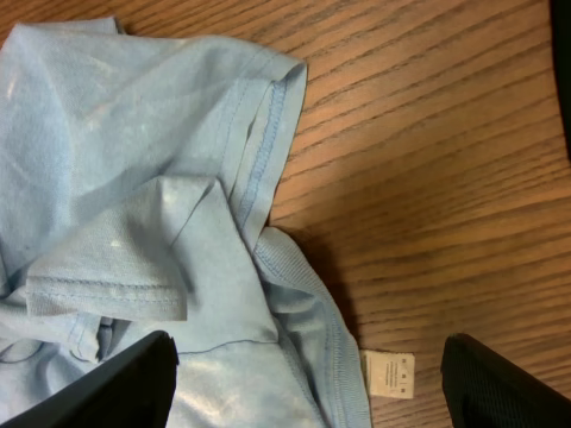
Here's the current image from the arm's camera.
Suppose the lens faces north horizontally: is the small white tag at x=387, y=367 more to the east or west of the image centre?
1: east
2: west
1: east
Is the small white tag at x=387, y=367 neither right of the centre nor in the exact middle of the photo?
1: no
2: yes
1: no
